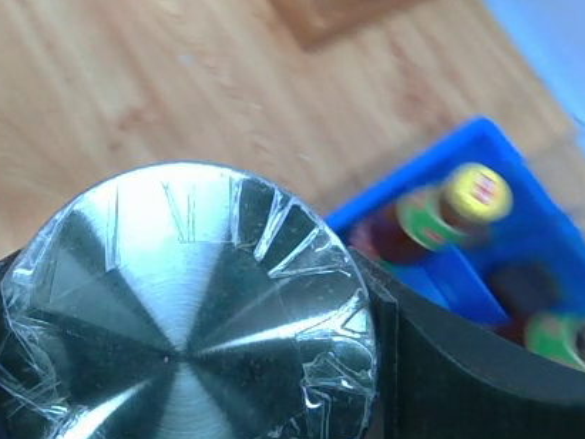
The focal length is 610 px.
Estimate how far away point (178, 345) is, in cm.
10.1
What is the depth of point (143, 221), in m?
0.11
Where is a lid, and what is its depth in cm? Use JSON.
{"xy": [184, 376], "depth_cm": 10.0}
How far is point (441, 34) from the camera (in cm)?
65.4
